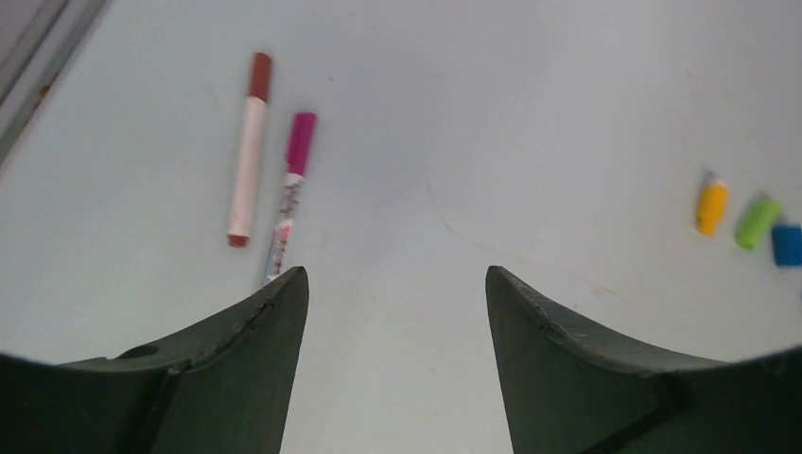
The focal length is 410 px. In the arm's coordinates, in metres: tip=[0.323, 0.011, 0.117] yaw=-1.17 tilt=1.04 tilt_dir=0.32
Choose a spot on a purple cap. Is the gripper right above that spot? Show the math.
Purple cap: at (305, 122)
Where the gripper would land: (376, 283)
Error right in the image ≈ -0.046 m
Error up in the image ≈ 0.099 m
Image right, in the arm's axes = (cos(yaw), sin(yaw)) = (cos(-1.17), sin(-1.17)) = (0.390, -0.921)
Image up, in the arm's axes = (-sin(yaw), cos(yaw)) = (0.921, 0.390)
Move = error right × image right + error up × image up = -0.046 × (0.390, -0.921) + 0.099 × (0.921, 0.390) = (0.073, 0.081) m
Target = tip + move = (0.323, 0.011) + (0.073, 0.081) = (0.396, 0.092) m
Length of the move = √(0.073² + 0.081²) = 0.109 m
Lined up (within 0.02 m)? 0.109 ≥ 0.02, so no
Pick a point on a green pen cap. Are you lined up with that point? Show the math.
Green pen cap: at (764, 212)
Where the gripper would land: (376, 283)
Error right in the image ≈ 0.282 m
Error up in the image ≈ 0.050 m
Image right, in the arm's axes = (cos(yaw), sin(yaw)) = (cos(-1.17), sin(-1.17)) = (0.390, -0.921)
Image up, in the arm's axes = (-sin(yaw), cos(yaw)) = (0.921, 0.390)
Move = error right × image right + error up × image up = 0.282 × (0.390, -0.921) + 0.050 × (0.921, 0.390) = (0.156, -0.240) m
Target = tip + move = (0.323, 0.011) + (0.156, -0.240) = (0.479, -0.229) m
Length of the move = √(0.156² + (-0.240)²) = 0.286 m
Lined up (within 0.02 m)? 0.286 ≥ 0.02, so no
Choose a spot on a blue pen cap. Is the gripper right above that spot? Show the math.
Blue pen cap: at (783, 240)
Where the gripper would land: (376, 283)
Error right in the image ≈ 0.296 m
Error up in the image ≈ 0.030 m
Image right, in the arm's axes = (cos(yaw), sin(yaw)) = (cos(-1.17), sin(-1.17)) = (0.390, -0.921)
Image up, in the arm's axes = (-sin(yaw), cos(yaw)) = (0.921, 0.390)
Move = error right × image right + error up × image up = 0.296 × (0.390, -0.921) + 0.030 × (0.921, 0.390) = (0.143, -0.261) m
Target = tip + move = (0.323, 0.011) + (0.143, -0.261) = (0.466, -0.250) m
Length of the move = √(0.143² + (-0.261)²) = 0.298 m
Lined up (within 0.02 m)? 0.298 ≥ 0.02, so no
